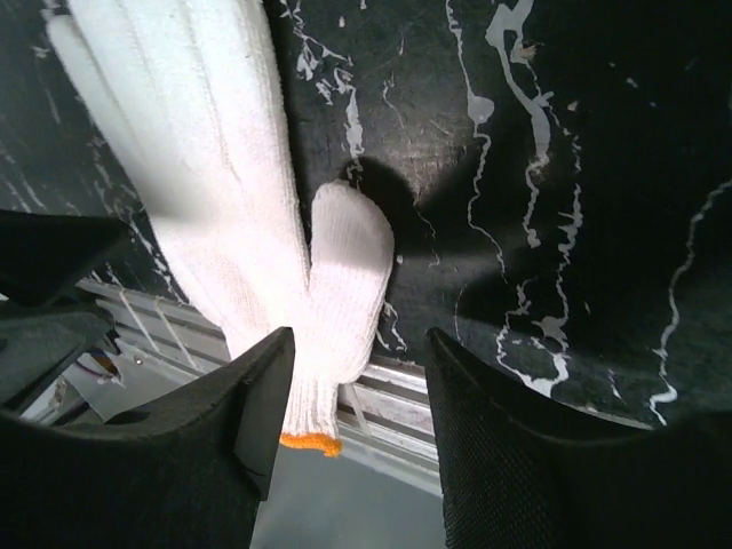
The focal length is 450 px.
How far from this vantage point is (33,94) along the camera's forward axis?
0.232 meters

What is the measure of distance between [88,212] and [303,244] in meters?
0.188

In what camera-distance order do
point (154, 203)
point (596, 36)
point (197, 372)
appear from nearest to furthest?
point (596, 36) → point (154, 203) → point (197, 372)

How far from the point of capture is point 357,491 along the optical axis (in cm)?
29.9

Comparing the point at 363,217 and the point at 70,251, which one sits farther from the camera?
the point at 70,251

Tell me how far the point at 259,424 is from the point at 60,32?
7.09 inches

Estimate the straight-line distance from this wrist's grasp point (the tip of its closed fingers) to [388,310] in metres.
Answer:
0.030

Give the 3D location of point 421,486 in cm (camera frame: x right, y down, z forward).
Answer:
(3.0, 11.3, 24.4)

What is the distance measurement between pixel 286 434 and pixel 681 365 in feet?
0.625

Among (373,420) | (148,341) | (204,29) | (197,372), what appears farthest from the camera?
(148,341)

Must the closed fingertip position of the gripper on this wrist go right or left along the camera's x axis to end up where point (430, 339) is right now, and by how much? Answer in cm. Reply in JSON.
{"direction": "right", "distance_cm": 2.2}

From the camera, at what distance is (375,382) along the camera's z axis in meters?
0.213

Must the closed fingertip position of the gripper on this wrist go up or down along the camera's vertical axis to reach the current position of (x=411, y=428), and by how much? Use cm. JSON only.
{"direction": "down", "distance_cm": 5.3}

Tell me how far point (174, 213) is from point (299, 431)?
13.0 centimetres

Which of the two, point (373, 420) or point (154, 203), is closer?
point (154, 203)

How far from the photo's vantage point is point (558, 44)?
9.4 cm

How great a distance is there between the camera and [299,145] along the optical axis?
15.1cm

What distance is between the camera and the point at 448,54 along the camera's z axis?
107 millimetres

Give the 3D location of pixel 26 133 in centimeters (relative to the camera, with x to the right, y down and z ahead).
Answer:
(-20.2, -8.7, 26.4)

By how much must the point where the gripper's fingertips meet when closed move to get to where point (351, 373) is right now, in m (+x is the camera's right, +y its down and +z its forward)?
(-0.004, 0.022, 0.051)

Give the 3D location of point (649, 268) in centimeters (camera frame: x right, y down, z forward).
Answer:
(7.0, -0.3, 11.1)

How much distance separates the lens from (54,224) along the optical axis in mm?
220

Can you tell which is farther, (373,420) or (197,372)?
(197,372)

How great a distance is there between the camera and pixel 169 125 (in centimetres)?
17.1

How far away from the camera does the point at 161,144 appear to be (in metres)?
0.182

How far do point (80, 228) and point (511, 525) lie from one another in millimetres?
238

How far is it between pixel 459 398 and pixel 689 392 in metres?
0.076
